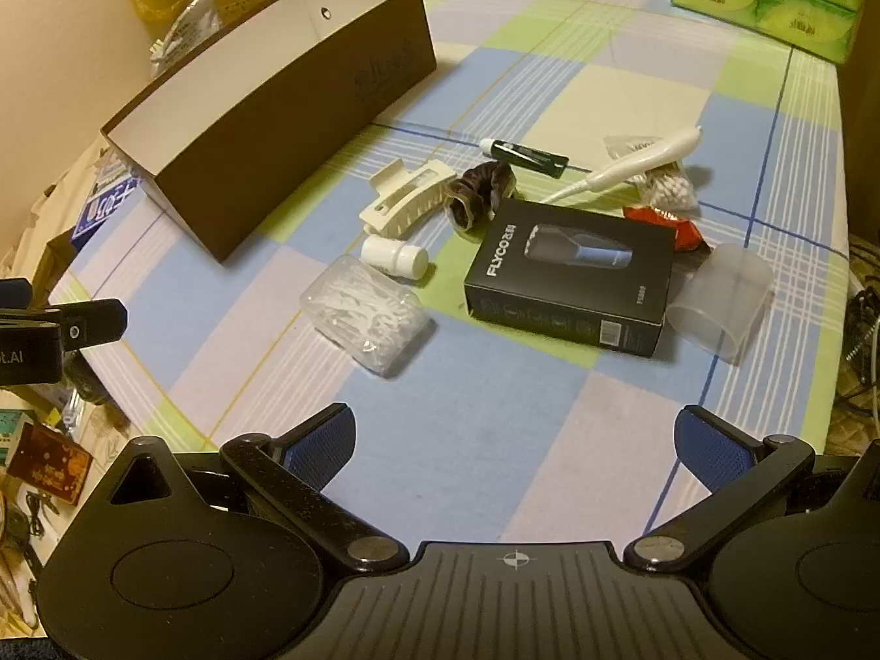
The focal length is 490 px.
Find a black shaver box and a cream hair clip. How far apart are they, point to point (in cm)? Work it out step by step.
Black shaver box: at (569, 284), depth: about 28.7 cm
Cream hair clip: at (403, 199), depth: about 36.5 cm
Difference across the image: about 13.4 cm
Depth difference = 36.5 - 28.7 = 7.8 cm
Straight-line distance = sqrt(difference across the image^2 + depth difference^2) = sqrt(13.4^2 + 7.8^2) = 15.5 cm
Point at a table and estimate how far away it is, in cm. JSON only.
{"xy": [517, 428], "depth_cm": 27.9}
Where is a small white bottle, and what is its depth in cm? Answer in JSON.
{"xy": [394, 255], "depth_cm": 33.7}
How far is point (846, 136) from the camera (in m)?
0.613
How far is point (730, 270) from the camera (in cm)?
31.1
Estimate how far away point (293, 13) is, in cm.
54.4
